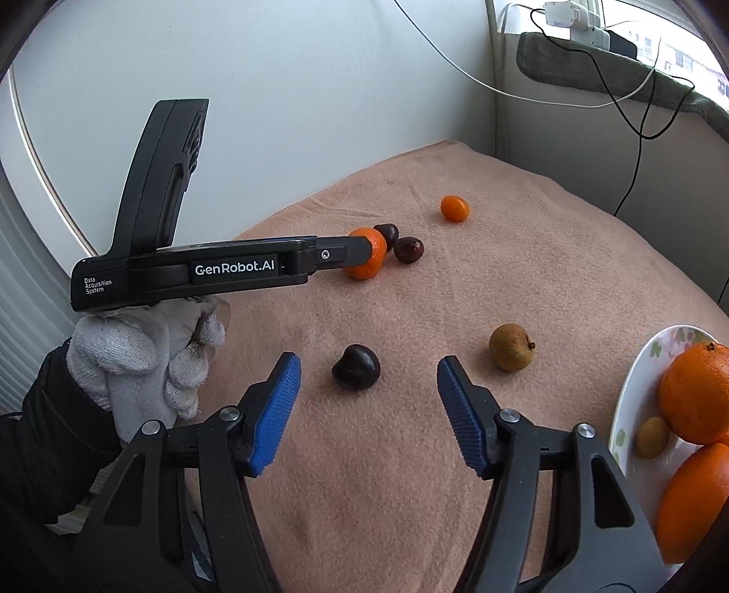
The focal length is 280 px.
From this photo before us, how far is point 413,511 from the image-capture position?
0.360 ft

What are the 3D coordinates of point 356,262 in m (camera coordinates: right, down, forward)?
(-0.006, -0.015, 0.169)

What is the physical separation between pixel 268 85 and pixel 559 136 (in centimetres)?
42.2

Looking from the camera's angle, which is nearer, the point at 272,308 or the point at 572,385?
the point at 572,385

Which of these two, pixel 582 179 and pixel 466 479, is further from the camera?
pixel 582 179

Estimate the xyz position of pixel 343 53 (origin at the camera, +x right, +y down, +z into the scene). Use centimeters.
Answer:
(-2.5, -25.6, 22.6)

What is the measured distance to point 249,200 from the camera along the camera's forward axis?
0.276m

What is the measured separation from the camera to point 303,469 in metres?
0.134

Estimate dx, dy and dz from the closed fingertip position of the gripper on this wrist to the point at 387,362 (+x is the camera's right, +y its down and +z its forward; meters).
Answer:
(0.012, 0.010, 0.044)

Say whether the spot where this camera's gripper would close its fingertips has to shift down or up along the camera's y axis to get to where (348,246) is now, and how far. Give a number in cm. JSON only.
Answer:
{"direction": "up", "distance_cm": 6.1}

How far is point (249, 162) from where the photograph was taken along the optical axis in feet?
0.824

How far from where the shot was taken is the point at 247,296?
0.775 feet

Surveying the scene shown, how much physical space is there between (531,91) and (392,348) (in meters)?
0.459

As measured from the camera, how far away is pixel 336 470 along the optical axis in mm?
132

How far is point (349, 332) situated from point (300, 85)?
0.814 ft

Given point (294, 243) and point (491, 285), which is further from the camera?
point (491, 285)

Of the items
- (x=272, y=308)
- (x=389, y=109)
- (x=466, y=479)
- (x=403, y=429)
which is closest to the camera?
(x=466, y=479)

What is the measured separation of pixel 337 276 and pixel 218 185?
158 mm

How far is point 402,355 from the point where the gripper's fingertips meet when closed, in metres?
0.051

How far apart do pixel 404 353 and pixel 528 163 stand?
445 millimetres

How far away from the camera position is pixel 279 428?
0.084 metres

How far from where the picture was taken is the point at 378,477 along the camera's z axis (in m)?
0.126

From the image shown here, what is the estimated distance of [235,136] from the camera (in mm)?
225

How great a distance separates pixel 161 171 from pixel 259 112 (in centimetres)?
17.8

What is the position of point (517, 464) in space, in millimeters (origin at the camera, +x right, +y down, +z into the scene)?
(37, 44, 52)

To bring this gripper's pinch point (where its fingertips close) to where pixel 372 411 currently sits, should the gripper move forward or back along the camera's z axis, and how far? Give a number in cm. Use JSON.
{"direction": "forward", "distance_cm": 2.5}

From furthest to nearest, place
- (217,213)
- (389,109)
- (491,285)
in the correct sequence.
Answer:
(389,109) > (217,213) > (491,285)
